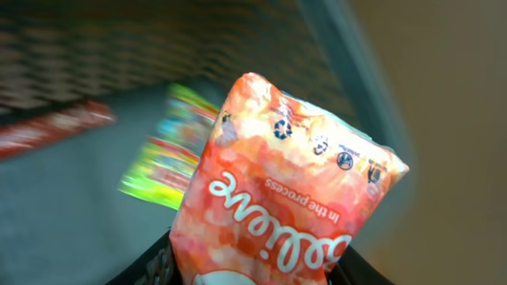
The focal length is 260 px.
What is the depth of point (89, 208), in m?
0.319
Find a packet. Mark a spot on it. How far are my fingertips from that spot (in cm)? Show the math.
Where the fingertips would meet: at (251, 234), depth: about 9.5 cm
Packet: at (295, 178), depth: about 6.3 cm
Forward = object depth - fingertip depth = 6.3 - 9.5 = -3.2 cm
Right of the fingertips: about 1.1 cm
Down from the fingertips: about -2.5 cm
Total distance = sqrt(forward^2 + right^2 + down^2) = sqrt((-3.2)^2 + 1.1^2 + (-2.5)^2) = 4.2 cm
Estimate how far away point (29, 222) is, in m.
0.288
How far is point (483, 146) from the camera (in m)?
0.421
